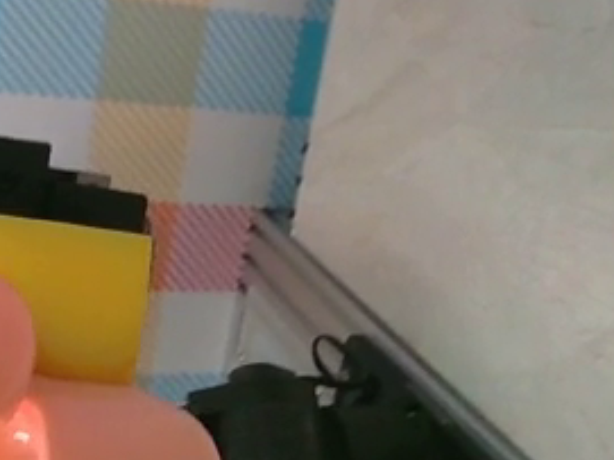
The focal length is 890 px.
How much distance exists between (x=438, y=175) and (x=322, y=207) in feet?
0.492

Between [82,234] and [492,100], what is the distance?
1.330ft

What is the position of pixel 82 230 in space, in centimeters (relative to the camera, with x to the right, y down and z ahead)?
(-3.8, 0.0, 14.9)

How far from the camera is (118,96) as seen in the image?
72.7 cm

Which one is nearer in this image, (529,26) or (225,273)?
(529,26)

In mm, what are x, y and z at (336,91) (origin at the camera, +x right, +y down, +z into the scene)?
(21, -106, 685)

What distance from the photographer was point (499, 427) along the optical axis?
0.508m

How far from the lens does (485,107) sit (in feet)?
1.729

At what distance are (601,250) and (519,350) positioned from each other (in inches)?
3.09

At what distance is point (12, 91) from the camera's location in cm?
68.9

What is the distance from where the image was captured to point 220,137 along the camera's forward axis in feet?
2.559

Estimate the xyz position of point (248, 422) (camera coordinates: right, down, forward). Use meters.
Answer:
(-0.033, 0.104, 0.489)

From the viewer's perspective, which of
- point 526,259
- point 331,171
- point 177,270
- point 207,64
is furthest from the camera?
point 177,270

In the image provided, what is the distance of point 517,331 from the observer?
497 mm

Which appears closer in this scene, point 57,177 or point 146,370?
point 57,177

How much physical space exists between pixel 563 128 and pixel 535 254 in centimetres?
6.7

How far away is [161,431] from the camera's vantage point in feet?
0.380

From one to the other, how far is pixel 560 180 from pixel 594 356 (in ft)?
0.290

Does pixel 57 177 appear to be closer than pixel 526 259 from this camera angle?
Yes

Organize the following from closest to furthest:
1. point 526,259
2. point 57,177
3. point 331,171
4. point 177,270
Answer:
point 57,177
point 526,259
point 331,171
point 177,270

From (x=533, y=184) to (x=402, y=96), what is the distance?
0.469 feet

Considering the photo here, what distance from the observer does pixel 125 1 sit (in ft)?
2.301

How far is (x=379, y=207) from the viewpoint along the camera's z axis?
62.6 centimetres
